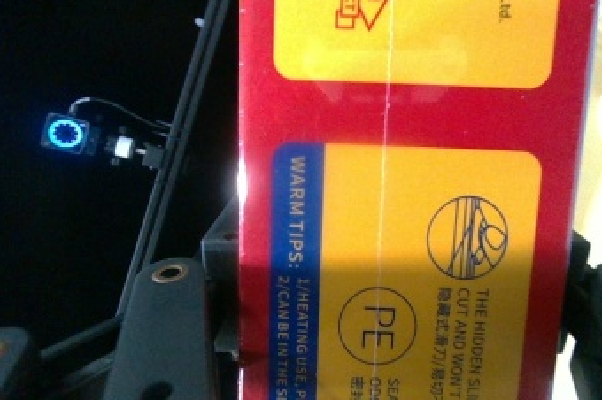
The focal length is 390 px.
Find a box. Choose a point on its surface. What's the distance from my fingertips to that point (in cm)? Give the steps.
Where the fingertips would meet: at (367, 216), depth ≈ 11.2 cm
Box: at (411, 92), depth ≈ 6.4 cm
Ahead = object depth - fingertip depth = 6.4 - 11.2 = -4.8 cm
Right of the fingertips ≈ 0.4 cm
Down from the fingertips ≈ -2.4 cm
Straight-line distance = √(ahead² + right² + down²) = √((-4.8)² + 0.4² + (-2.4)²) = 5.4 cm
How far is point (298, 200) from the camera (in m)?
0.068
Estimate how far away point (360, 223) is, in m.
0.068
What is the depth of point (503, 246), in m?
0.068
